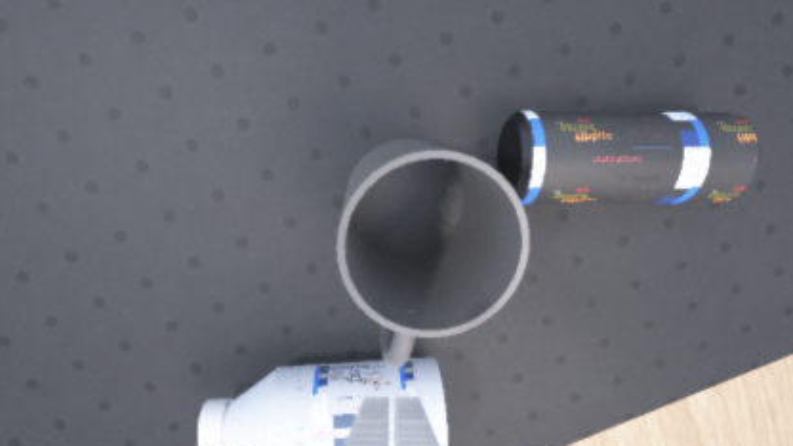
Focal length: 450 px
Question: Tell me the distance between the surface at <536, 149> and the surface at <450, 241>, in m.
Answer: 0.079 meters

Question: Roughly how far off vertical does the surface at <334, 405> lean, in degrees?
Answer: 43 deg

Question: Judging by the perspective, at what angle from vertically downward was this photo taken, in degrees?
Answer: 14 deg

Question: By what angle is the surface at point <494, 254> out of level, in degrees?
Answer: 90 deg

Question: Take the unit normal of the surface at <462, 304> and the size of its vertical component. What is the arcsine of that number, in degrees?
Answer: 0 deg

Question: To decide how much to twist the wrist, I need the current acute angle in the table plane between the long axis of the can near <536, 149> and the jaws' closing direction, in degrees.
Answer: 0 deg

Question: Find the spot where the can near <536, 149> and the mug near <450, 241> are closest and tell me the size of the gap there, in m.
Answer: 0.018 meters

